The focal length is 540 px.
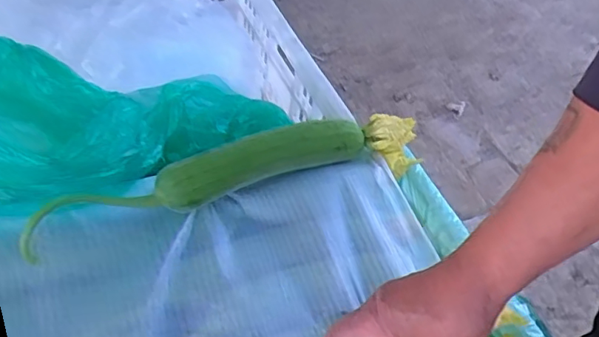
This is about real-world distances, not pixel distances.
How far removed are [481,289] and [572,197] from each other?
0.082m

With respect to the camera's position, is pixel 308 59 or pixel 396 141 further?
pixel 308 59

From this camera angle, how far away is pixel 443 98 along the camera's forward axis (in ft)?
4.437

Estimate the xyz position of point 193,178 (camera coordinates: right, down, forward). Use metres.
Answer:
(-0.098, 0.009, 0.504)

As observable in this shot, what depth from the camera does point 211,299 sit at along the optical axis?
473mm

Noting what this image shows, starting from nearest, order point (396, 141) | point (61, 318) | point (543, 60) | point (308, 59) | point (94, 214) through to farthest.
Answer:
point (61, 318)
point (94, 214)
point (396, 141)
point (308, 59)
point (543, 60)

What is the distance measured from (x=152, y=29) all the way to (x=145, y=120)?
0.805 ft

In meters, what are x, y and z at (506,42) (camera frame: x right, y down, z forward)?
(0.575, -0.351, 1.511)

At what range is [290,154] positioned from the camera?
551 millimetres

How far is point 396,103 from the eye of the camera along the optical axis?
4.365 feet

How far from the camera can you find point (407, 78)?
138.4 cm

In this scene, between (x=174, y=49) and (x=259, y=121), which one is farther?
(x=174, y=49)

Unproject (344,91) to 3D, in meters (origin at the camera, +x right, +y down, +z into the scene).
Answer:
(0.114, -0.193, 1.356)

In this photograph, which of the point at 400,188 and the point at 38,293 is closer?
the point at 38,293

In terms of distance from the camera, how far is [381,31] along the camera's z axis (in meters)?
1.502

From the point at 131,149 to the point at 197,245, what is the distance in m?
0.115

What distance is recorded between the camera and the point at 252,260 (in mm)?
516

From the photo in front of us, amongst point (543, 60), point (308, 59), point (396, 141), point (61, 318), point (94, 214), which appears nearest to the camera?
point (61, 318)

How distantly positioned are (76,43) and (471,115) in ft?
3.087

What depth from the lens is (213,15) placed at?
2.727 ft

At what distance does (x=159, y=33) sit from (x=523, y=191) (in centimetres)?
56.8

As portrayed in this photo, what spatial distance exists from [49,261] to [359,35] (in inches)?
45.46

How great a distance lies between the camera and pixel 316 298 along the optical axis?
0.489 meters
